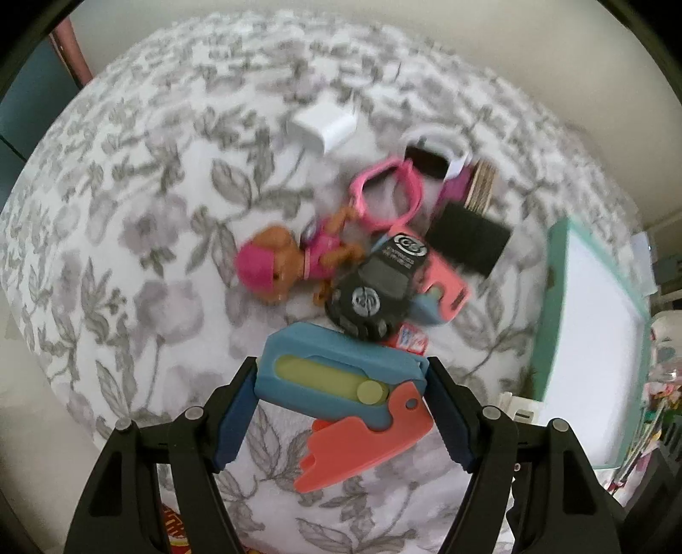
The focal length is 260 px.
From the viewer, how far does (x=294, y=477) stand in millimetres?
148

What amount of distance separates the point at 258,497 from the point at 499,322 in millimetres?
231

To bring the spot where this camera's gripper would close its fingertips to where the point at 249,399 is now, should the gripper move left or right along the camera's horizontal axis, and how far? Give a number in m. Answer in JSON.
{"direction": "left", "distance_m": 0.037}

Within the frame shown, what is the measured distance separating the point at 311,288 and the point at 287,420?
91mm

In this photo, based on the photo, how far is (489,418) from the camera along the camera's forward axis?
0.069m

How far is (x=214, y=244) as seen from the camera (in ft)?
0.575

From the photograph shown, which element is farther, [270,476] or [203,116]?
[203,116]

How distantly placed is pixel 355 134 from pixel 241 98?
13.4 centimetres

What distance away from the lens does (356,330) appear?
0.364ft

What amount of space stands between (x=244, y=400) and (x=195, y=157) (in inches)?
8.39

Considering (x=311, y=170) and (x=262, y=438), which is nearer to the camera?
(x=262, y=438)

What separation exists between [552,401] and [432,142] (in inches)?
10.60

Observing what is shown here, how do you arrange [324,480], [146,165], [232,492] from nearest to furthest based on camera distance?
[324,480]
[232,492]
[146,165]

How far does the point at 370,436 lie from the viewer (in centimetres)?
9.7

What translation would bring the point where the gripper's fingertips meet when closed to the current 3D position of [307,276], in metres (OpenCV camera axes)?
(-0.019, -0.045, 0.029)

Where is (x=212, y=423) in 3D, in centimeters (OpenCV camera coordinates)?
(-4.2, 4.3, 7.0)

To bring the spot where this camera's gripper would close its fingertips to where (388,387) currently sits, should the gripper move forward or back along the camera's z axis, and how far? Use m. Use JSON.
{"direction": "back", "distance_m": 0.031}

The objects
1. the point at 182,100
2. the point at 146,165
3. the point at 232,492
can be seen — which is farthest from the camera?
the point at 182,100

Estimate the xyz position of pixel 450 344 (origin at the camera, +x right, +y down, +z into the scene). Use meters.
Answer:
(0.081, 0.038, 0.178)

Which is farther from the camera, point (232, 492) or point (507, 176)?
point (507, 176)

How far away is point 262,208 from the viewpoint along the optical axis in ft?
0.604

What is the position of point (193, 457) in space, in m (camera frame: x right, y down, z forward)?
(-0.042, 0.047, 0.055)

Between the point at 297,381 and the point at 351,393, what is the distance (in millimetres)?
22

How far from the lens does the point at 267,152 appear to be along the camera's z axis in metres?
0.195

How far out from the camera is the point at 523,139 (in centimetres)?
23.6

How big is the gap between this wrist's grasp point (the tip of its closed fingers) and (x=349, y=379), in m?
0.030

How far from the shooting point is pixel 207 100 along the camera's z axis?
205 millimetres
